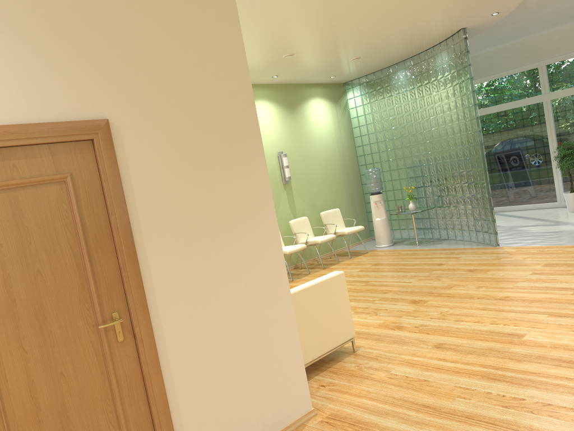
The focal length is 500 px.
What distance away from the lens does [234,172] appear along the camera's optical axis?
123 inches

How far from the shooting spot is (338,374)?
4.05 metres

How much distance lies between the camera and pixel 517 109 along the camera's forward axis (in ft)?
34.6

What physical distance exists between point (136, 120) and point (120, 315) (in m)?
1.04

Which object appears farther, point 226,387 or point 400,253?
point 400,253

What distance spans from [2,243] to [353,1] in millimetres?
4376

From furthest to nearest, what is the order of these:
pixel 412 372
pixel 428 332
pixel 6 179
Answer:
pixel 428 332 → pixel 412 372 → pixel 6 179

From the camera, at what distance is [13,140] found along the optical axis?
89.4 inches

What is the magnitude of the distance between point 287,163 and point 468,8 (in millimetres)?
3838

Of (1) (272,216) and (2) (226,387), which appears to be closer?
(2) (226,387)

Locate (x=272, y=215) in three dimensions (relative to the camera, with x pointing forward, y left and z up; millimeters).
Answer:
(3327, 96, 2)

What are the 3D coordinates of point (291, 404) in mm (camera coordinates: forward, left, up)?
(3321, -28, -1264)

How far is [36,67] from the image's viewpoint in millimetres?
2375

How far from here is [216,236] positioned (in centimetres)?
301

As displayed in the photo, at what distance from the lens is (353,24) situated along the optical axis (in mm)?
6151

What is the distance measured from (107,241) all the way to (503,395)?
2651 millimetres

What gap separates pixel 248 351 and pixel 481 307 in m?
2.94

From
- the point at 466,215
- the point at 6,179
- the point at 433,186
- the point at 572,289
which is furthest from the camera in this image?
the point at 433,186

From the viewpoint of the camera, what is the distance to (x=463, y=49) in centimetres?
754

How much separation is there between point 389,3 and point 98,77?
159 inches

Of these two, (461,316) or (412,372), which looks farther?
(461,316)

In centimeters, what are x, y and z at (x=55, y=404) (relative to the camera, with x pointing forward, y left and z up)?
(233, 109, -89)

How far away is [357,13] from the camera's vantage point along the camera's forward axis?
18.8 ft
